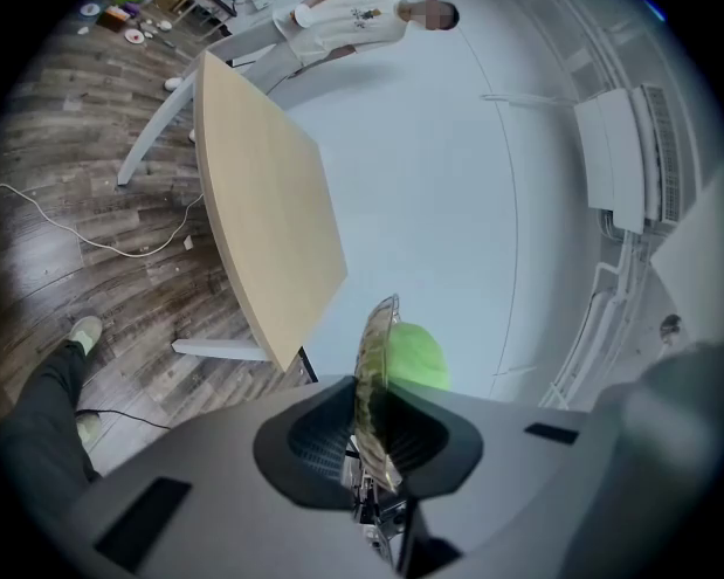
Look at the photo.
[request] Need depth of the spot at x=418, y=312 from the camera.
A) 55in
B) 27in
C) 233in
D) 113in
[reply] A
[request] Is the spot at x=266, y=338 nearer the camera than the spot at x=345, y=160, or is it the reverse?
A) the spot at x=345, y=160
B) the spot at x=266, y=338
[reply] B
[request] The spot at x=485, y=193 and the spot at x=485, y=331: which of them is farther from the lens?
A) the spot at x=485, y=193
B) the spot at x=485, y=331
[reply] B
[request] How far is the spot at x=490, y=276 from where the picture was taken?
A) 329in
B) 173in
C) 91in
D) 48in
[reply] D
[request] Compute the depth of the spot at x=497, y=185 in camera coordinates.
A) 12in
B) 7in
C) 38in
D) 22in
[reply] C
